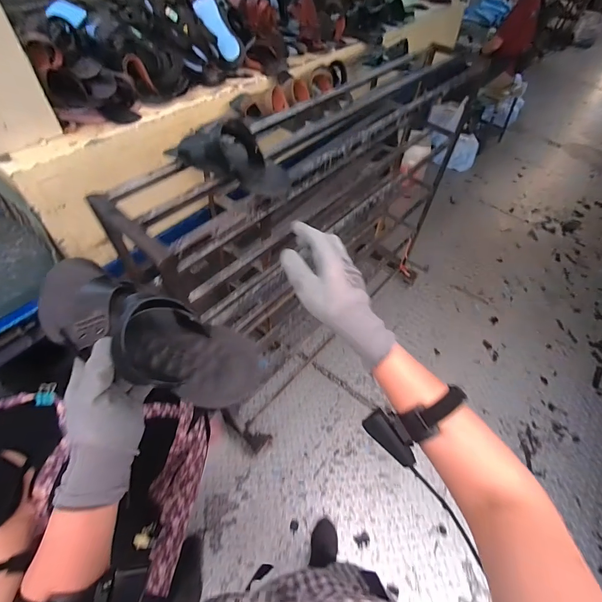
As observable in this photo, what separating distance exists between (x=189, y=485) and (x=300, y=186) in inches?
37.41

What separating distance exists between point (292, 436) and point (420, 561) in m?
0.66

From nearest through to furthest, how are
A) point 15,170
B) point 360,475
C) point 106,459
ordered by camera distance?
point 106,459 < point 15,170 < point 360,475

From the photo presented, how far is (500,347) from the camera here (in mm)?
1847

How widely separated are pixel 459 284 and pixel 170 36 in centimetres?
198.8

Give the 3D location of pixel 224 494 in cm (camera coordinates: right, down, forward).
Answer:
(-31.2, 78.5, 133.6)

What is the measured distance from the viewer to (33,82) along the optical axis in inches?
29.52

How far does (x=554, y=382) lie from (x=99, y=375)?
2.11 metres

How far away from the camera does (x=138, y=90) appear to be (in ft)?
3.34

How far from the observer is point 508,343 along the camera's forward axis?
73.03 inches

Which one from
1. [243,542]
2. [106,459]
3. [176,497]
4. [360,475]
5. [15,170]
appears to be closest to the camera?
[106,459]

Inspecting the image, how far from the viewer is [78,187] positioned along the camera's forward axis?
34.34 inches

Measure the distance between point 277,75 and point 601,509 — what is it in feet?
7.17

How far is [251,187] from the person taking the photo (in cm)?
61.4

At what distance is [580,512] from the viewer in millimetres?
1400

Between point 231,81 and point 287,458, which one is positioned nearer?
point 231,81

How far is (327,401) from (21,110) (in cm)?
146.9

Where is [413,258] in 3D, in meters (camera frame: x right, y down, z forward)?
(0.789, -0.296, 2.309)

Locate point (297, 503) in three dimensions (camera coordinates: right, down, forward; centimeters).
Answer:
(-1.5, 81.9, 133.4)

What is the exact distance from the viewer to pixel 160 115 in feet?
3.17

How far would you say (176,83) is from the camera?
3.286 feet

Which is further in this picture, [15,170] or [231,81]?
[231,81]

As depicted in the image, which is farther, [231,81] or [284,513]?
[284,513]
